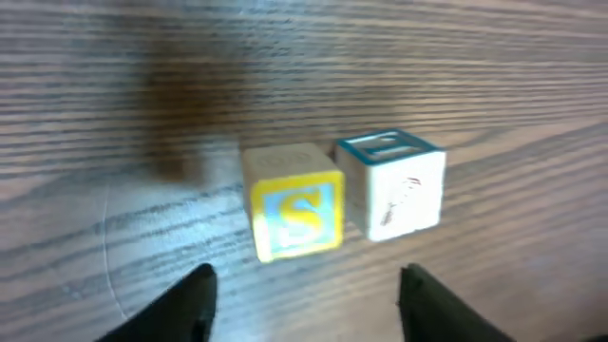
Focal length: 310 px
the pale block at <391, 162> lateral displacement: right 2.9 cm
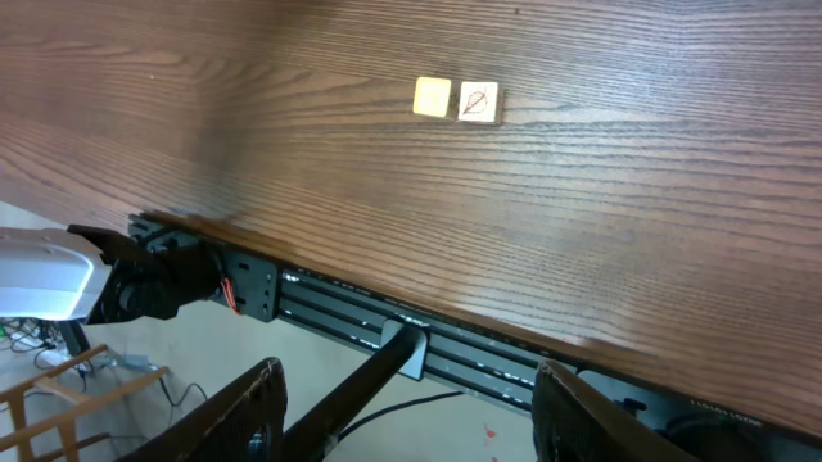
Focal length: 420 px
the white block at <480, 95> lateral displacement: right 5.6 cm
